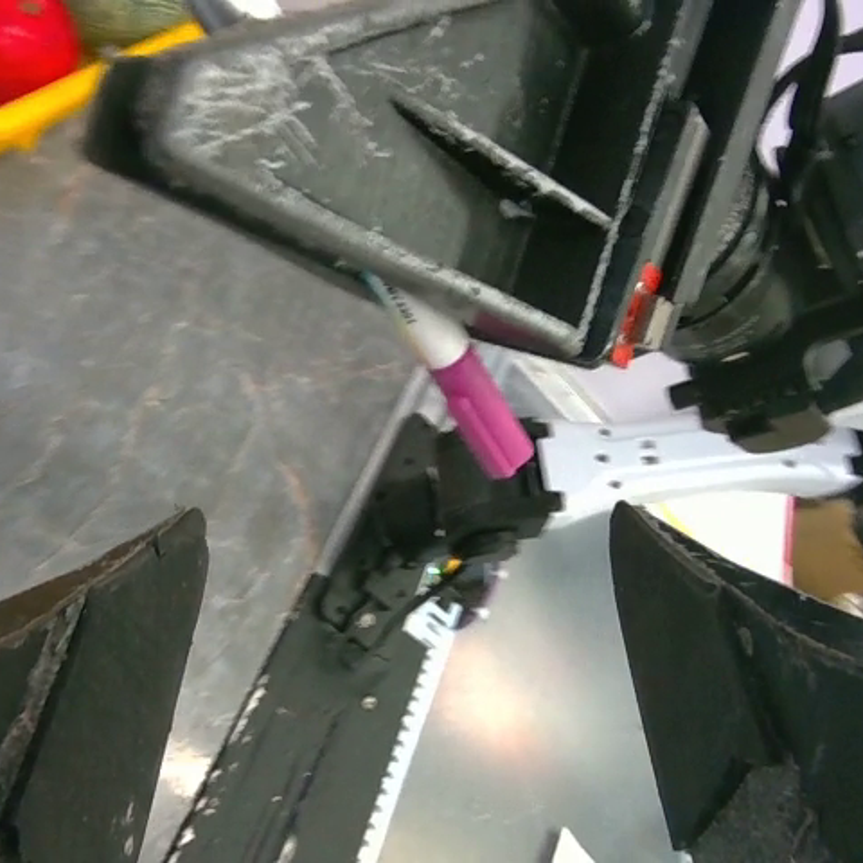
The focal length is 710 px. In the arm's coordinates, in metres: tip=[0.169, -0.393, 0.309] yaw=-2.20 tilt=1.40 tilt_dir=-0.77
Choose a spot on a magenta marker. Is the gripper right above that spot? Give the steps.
Magenta marker: pixel (482, 414)
Where the gripper would land: (32, 687)
Gap right in the image ≈ 0.009 m
Gap up in the image ≈ 0.022 m
Image right, in the arm's axes = (cos(yaw), sin(yaw)) = (cos(-2.20), sin(-2.20)) = (-0.589, -0.808)
Image up, in the arm's axes = (-sin(yaw), cos(yaw)) = (0.808, -0.589)
Move = gap right · image right + gap up · image up = 0.009 · (-0.589, -0.808) + 0.022 · (0.808, -0.589) = (0.012, -0.020) m
New position = tip + move = (0.169, -0.393) + (0.012, -0.020) = (0.181, -0.413) m
Length of the move = √(0.012² + (-0.020)²) = 0.023 m
Lined up (within 0.02 m)? 0.023 ≥ 0.02, so no
